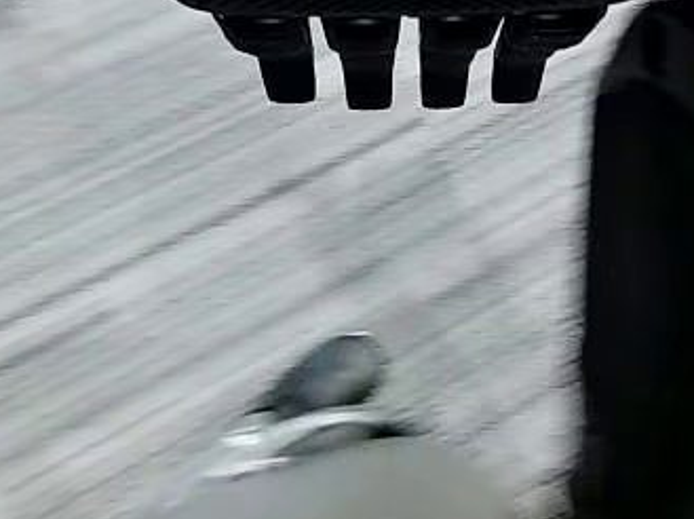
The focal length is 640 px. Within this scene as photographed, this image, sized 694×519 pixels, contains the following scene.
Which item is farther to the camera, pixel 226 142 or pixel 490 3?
pixel 226 142

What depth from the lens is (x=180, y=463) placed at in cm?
60.2

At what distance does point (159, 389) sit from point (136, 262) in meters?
0.115

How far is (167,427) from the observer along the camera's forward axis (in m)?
0.603

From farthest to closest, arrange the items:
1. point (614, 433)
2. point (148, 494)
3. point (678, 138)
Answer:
point (148, 494)
point (614, 433)
point (678, 138)

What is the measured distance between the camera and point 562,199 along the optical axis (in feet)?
2.067

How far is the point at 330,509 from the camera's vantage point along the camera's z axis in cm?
20.5

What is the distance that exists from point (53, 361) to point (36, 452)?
75 millimetres

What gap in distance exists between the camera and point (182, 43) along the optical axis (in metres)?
0.634

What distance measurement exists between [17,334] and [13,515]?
0.147 metres

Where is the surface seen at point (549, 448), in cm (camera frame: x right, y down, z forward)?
(19.0, 17.4, 60.5)

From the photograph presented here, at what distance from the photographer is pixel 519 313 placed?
61.6cm

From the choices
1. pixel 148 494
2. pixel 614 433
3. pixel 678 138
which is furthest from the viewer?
pixel 148 494

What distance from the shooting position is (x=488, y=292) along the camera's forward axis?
618mm

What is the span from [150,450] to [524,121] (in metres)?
0.466

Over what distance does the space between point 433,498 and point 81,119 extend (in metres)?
0.543

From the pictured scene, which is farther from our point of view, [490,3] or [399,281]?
[399,281]

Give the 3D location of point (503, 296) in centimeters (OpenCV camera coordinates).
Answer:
(15.3, 3.5, 61.8)

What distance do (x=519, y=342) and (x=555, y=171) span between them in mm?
176

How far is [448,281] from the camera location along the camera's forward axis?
619mm

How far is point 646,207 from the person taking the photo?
0.403 ft

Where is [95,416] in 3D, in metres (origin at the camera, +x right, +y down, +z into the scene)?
(-0.214, 0.133, 0.601)

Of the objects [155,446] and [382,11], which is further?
[155,446]
